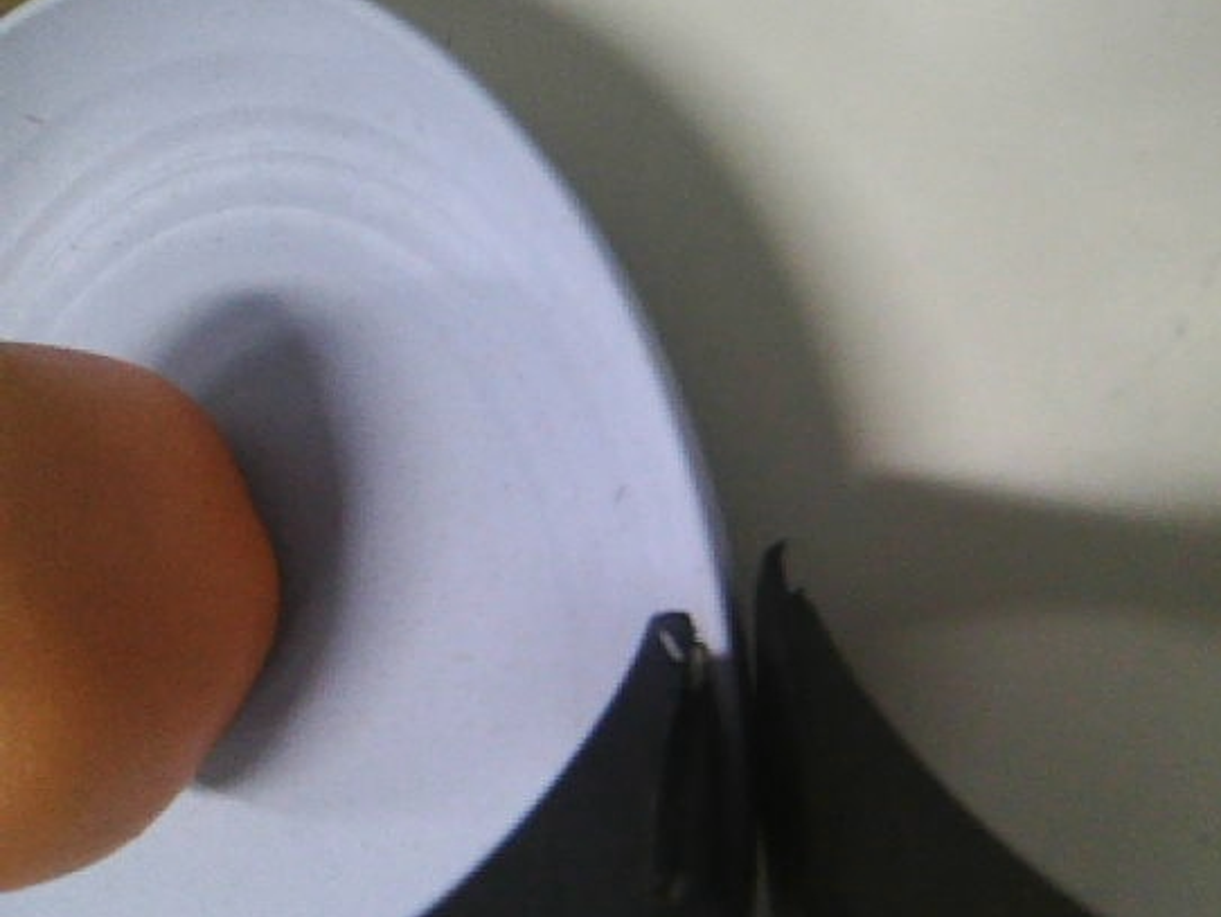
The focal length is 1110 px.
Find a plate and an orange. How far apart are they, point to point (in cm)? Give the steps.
Plate: pixel (266, 201), depth ≈ 17.2 cm
Orange: pixel (138, 562), depth ≈ 14.1 cm
Difference across the image ≈ 5.1 cm
Depth difference = 17.2 − 14.1 = 3.1 cm
Total distance = √(difference across the image² + depth difference²) = √(5.1² + 3.1²) = 6.0 cm
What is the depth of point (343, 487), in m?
0.164
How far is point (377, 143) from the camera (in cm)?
15.7
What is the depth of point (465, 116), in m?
0.143
